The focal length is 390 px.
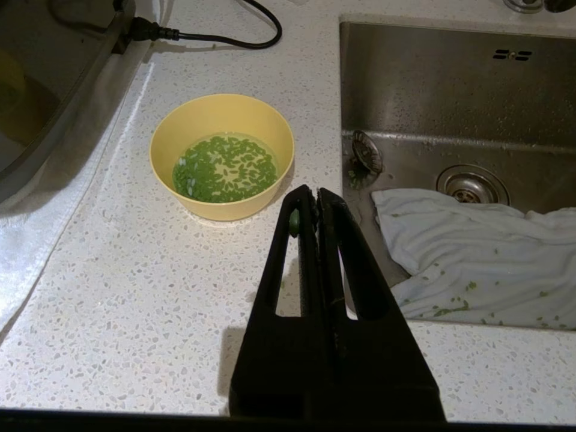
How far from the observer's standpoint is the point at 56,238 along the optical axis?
29.8cm

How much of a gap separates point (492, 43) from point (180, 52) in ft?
1.174

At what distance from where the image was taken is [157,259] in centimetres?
29.3

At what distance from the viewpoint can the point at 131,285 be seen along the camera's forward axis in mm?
282

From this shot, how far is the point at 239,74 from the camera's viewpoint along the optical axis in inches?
15.61

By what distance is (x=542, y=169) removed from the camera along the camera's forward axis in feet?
1.784

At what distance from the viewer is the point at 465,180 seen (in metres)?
0.533

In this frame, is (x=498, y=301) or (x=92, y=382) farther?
(x=498, y=301)

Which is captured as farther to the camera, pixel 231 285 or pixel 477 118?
pixel 477 118

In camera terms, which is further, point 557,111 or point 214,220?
point 557,111

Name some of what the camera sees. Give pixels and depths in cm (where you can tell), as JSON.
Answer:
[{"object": "power cord", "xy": [212, 38]}, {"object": "pale-yellow bowl", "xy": [223, 157], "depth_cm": 33.0}, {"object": "white cloth", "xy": [499, 258], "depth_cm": 43.9}]

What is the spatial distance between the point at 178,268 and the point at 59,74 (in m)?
0.160

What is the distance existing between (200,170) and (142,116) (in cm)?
9.6

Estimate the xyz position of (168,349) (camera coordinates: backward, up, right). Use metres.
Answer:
(-0.259, -0.091, -0.082)

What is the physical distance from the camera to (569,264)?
43.5 centimetres

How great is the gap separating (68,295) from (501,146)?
56.6cm

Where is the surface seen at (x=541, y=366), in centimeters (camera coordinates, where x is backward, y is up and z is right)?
(-26.9, -10.5, 17.5)

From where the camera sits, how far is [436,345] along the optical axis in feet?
0.911
